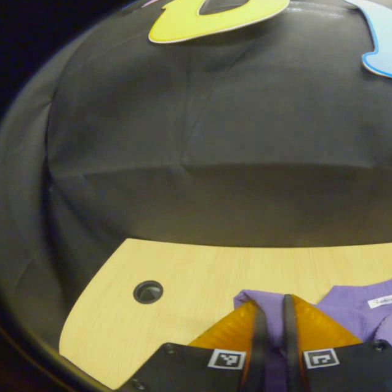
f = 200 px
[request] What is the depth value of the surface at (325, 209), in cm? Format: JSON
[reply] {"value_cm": 28.2}
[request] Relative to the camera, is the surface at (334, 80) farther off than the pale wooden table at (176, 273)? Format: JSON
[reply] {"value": false}
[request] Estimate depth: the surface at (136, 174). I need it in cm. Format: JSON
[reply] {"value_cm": 40.1}
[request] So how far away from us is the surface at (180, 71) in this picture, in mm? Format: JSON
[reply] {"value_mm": 283}
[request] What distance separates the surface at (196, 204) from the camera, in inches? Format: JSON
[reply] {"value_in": 14.6}
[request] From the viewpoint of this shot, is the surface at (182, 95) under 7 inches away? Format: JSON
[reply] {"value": false}
